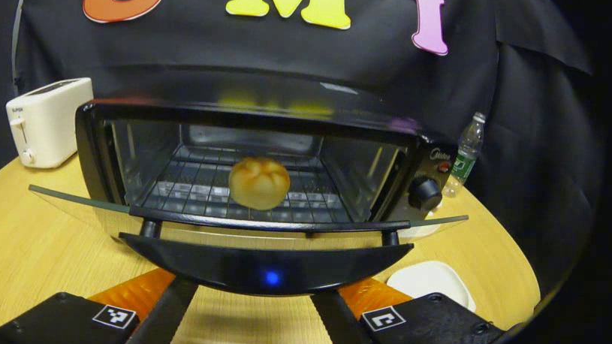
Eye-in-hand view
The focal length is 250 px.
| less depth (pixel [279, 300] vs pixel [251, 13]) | pixel [279, 300] |
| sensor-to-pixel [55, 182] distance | 9.1 inches |
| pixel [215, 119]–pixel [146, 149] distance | 5.6 inches |
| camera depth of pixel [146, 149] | 8.5 inches |
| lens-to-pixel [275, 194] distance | 9.6 inches |
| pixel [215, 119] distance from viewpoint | 5.2 inches |
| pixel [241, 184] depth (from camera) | 9.3 inches |
